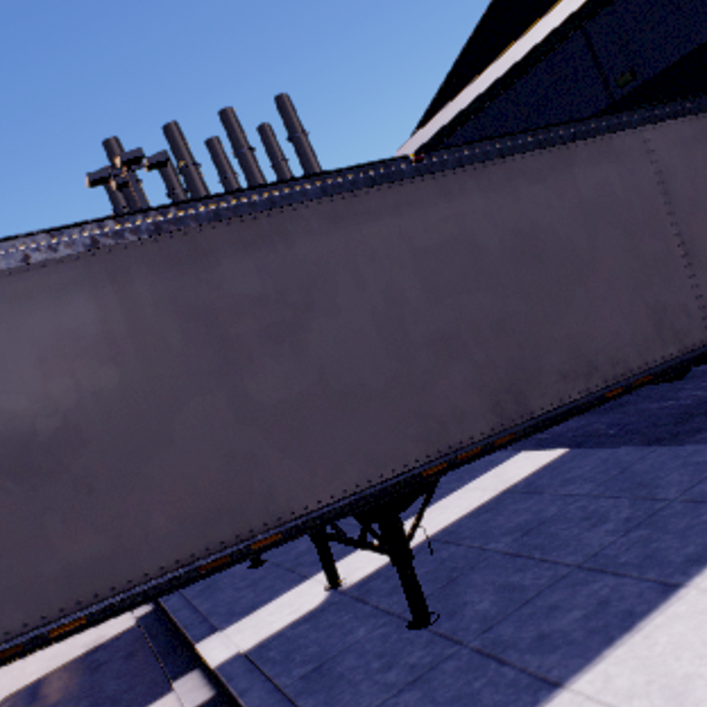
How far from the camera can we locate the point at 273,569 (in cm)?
1027

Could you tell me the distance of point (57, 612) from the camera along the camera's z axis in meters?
5.12

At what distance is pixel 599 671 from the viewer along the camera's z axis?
4.53 metres

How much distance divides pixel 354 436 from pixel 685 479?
11.1 feet

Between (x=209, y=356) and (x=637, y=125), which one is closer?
(x=209, y=356)

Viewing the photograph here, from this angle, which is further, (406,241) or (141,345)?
(406,241)

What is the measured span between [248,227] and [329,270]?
2.55 ft

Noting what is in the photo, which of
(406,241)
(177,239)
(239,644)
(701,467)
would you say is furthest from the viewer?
(239,644)

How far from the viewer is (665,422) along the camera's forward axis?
37.6 ft

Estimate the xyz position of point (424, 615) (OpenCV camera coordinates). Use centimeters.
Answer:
(63, 231, 633)

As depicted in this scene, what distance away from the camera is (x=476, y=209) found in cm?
695

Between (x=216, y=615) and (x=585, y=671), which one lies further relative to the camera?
(x=216, y=615)

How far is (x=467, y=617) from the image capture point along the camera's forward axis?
6.10 meters

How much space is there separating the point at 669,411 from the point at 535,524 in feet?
18.9

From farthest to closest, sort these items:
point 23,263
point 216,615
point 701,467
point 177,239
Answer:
point 216,615 > point 701,467 > point 177,239 > point 23,263

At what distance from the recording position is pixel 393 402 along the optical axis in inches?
249

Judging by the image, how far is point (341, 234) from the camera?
20.9 ft

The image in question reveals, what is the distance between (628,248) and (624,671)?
4614mm

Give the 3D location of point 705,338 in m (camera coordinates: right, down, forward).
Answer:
(3.86, -0.17, 7.86)

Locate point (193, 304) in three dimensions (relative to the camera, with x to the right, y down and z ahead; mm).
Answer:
(-1265, -388, 5795)

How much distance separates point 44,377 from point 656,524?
5175mm

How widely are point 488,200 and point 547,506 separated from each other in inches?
134

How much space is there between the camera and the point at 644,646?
4.58 meters
